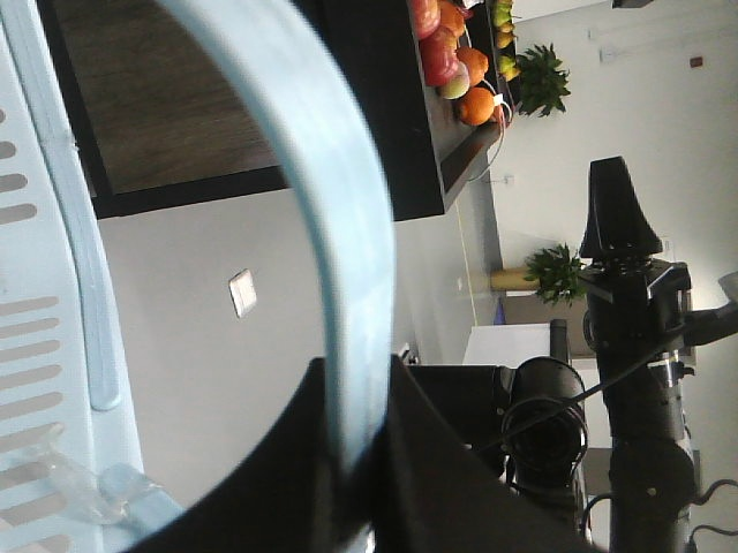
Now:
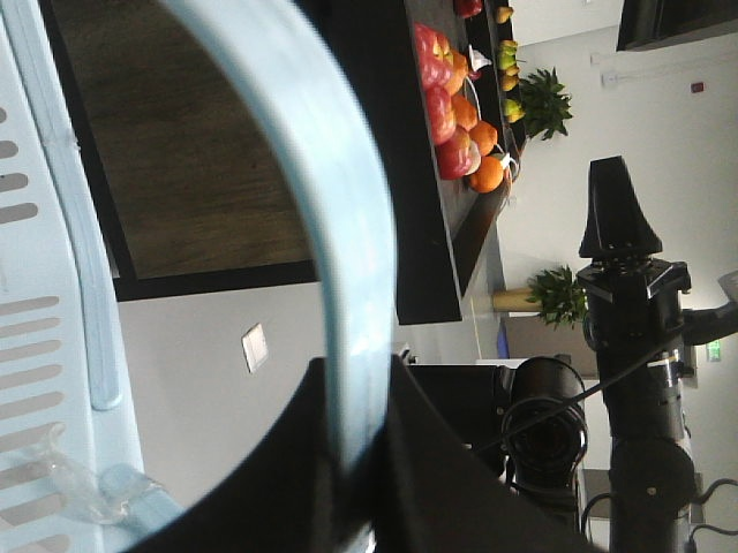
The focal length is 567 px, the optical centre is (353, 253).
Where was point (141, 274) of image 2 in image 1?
[116, 188]
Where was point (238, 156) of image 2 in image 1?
hidden
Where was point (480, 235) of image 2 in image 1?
[468, 157]
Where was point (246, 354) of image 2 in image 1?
[233, 298]
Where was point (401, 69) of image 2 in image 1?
out of view
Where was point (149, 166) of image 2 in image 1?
[122, 70]
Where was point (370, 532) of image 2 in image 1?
moved
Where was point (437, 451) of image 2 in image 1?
on the gripper
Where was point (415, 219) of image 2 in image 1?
[396, 106]
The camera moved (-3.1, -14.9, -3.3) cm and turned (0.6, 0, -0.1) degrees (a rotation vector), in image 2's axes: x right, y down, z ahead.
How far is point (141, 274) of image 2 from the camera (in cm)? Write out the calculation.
Match in image 1: (116, 188)
Lens distortion: small
Corrected for the turn = (116, 188) rotated by (-0.6, 0, 0.1) degrees = (116, 194)
Disparity in y = 194 - 274 = -80 px
Pixels from centre = 194 - 253 = -59 px
Depth = (focal length * move down - pixels from centre * move ahead) / disparity = (567 * (-14.9) - (-59) * (-3.3)) / (-80) = (-8448.3 - 194.7) / (-80) = -8643 / (-80) = 108.0 cm
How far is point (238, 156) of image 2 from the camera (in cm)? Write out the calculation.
Match in image 1: hidden, so can't triangulate
Depth by eye ≈ 94.8 cm
